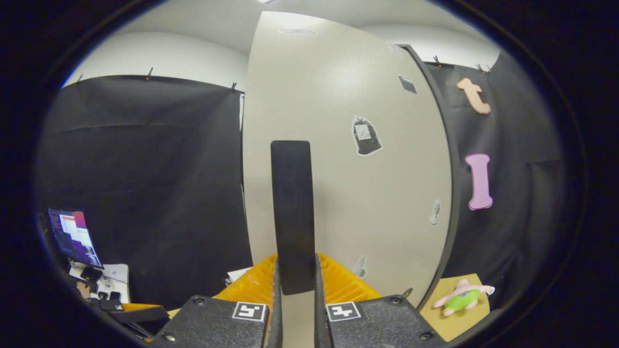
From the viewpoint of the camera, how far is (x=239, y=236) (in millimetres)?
915

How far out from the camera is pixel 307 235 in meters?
0.127

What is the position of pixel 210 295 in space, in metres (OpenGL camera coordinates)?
(-0.581, -0.815, -0.702)

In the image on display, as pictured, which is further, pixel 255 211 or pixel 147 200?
pixel 147 200

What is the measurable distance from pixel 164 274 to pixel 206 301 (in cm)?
115.5

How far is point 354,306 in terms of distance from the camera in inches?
2.33

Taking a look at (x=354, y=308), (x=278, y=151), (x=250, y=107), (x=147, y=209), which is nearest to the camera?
(x=354, y=308)

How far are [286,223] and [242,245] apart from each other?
38.29 inches

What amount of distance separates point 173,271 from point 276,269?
1.123m

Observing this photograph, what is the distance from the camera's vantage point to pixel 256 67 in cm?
17.3

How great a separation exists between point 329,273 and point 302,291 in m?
0.037

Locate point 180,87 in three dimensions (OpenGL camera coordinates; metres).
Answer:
(-0.757, 0.618, -0.746)

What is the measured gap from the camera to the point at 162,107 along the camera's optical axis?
0.706 meters

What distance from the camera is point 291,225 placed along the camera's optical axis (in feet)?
0.410

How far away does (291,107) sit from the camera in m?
0.181

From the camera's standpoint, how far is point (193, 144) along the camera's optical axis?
2.924 feet

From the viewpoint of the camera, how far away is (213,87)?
3.025ft

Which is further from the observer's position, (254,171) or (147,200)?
(147,200)

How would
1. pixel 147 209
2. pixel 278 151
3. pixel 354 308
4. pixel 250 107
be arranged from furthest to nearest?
pixel 147 209
pixel 250 107
pixel 278 151
pixel 354 308

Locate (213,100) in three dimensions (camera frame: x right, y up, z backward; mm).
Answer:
(-599, 552, -941)

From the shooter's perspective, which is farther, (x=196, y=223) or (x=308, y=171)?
(x=196, y=223)

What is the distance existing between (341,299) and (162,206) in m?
1.163
